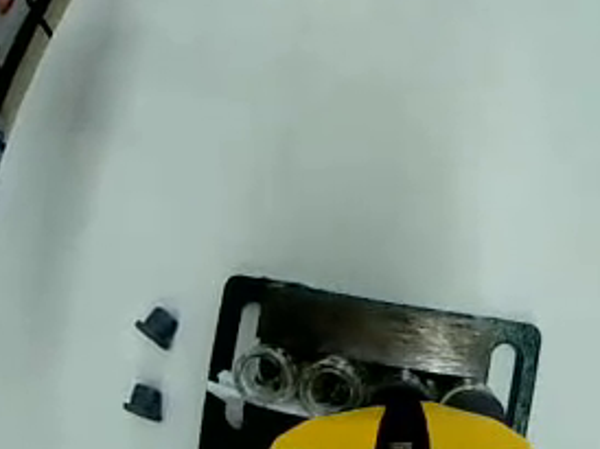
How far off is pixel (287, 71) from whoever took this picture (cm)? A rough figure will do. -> 23 centimetres.
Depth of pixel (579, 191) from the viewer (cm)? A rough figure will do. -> 19 centimetres.
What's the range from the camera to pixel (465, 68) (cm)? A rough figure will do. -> 21 centimetres.
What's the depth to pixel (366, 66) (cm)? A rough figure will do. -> 22 centimetres.
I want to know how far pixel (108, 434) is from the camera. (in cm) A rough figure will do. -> 21 centimetres.
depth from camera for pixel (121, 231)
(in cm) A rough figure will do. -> 23 centimetres.
